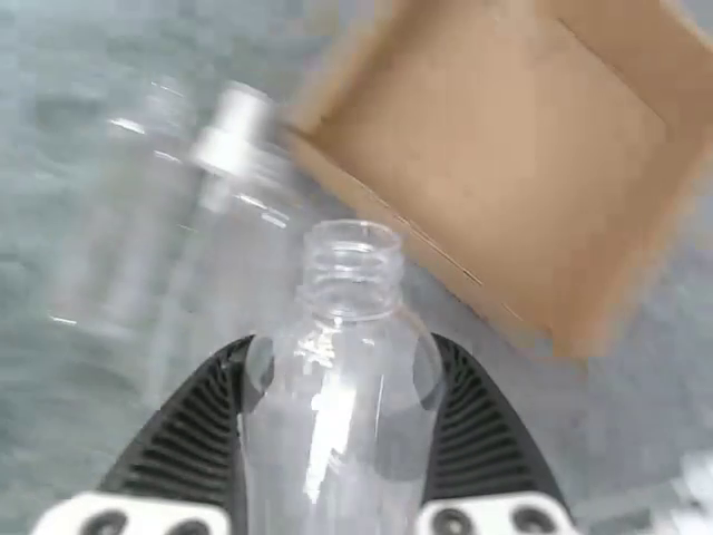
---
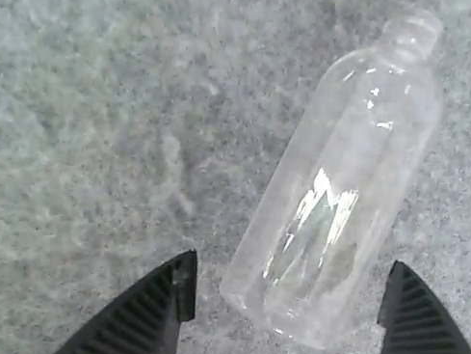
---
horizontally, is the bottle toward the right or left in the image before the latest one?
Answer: left
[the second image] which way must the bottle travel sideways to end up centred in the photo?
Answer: left
